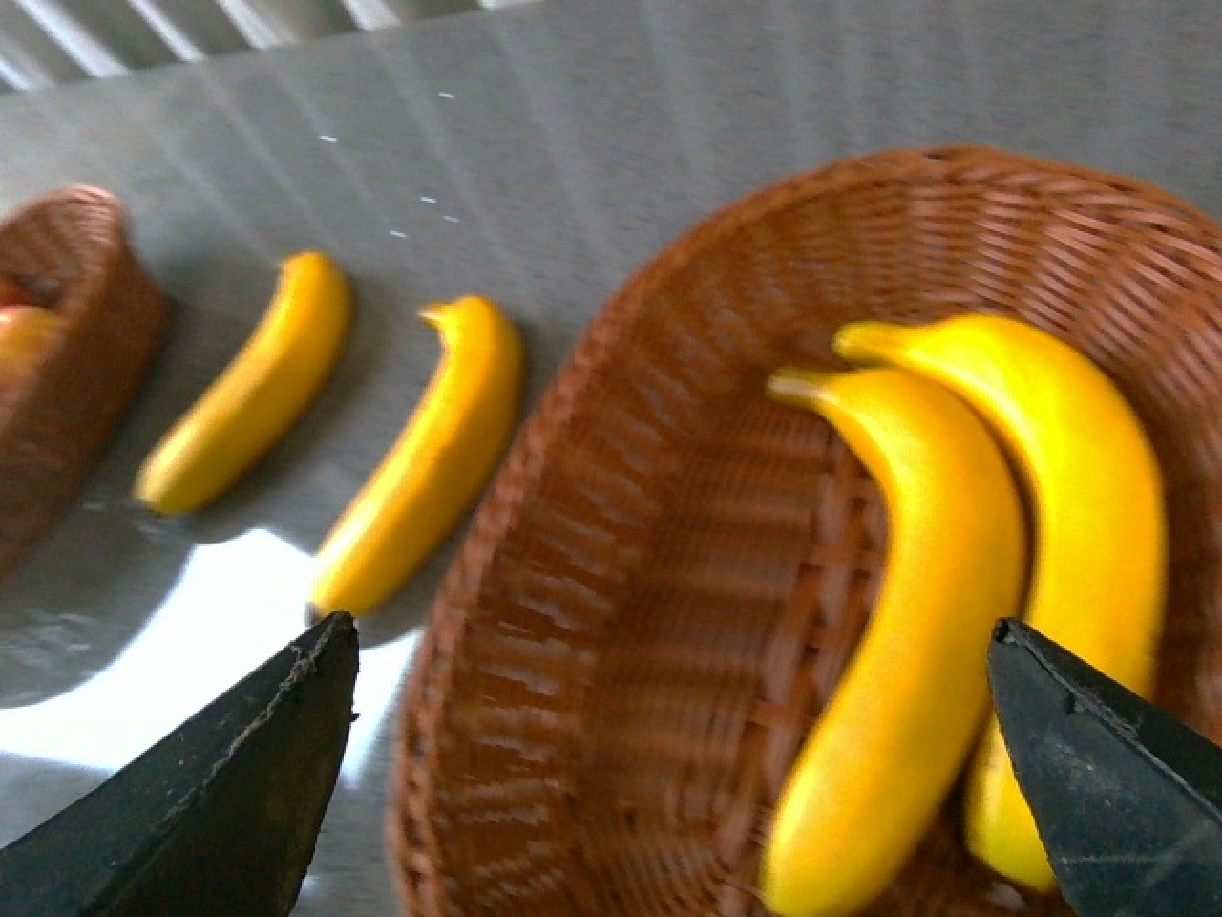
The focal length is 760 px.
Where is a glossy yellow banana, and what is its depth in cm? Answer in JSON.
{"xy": [447, 449], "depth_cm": 33.7}
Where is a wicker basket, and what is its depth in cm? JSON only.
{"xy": [652, 610], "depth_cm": 28.8}
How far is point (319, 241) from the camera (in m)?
0.53
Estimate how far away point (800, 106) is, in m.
0.45
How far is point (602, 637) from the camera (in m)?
0.28
